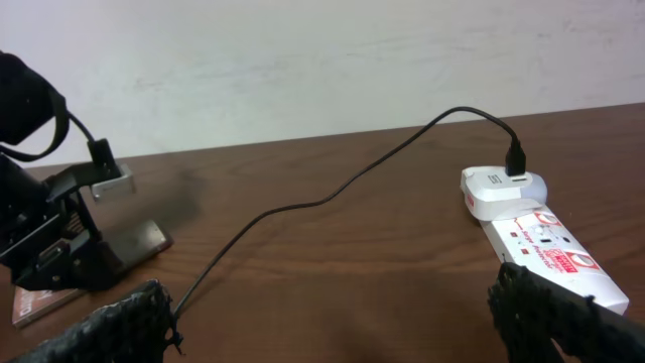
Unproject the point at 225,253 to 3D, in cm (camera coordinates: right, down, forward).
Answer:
(-10.9, 8.6, 37.9)

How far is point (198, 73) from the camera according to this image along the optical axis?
0.585m

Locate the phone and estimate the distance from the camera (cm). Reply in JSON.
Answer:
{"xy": [136, 242], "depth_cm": 41.4}

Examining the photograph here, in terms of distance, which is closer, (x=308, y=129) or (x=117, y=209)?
(x=117, y=209)

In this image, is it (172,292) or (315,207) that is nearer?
(172,292)

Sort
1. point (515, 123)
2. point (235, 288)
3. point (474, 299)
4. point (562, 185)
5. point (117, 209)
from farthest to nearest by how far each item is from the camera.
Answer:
point (515, 123)
point (117, 209)
point (562, 185)
point (235, 288)
point (474, 299)

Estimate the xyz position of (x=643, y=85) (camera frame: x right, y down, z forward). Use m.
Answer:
(0.526, -0.153, 0.527)

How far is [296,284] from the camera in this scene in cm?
32.3

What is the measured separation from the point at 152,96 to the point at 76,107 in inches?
6.75

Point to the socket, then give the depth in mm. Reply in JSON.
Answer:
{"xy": [540, 242], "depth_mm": 283}

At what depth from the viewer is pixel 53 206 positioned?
0.322 meters

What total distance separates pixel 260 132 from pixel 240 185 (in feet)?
0.509

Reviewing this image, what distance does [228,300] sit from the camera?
317 mm

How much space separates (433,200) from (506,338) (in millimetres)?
340

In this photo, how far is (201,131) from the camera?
2.112ft

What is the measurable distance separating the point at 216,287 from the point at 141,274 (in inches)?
4.05

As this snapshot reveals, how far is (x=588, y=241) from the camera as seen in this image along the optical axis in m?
0.309

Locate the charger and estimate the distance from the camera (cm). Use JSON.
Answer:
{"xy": [301, 206], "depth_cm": 43.6}

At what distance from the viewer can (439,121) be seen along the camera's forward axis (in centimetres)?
59.7

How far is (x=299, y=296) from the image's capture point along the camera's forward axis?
30.9cm
